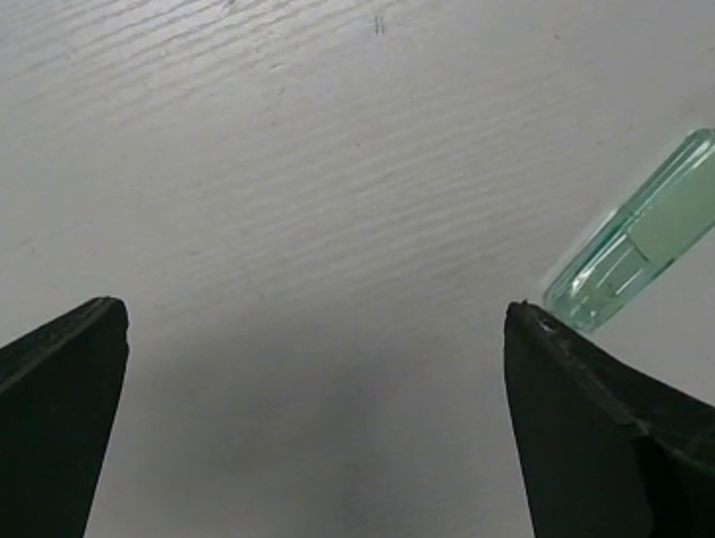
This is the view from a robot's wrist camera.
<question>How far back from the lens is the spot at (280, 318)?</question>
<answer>Around 26.7 cm.</answer>
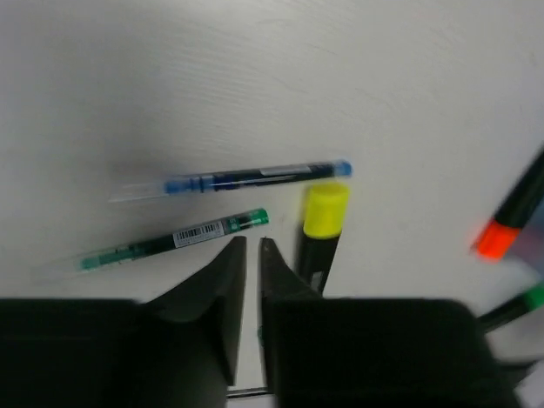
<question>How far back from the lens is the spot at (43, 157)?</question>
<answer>Around 16.3 cm.</answer>
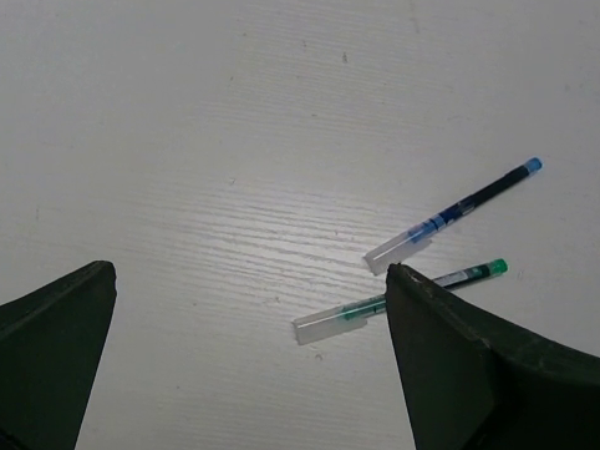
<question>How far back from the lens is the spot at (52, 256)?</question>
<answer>Around 29.6 cm.</answer>
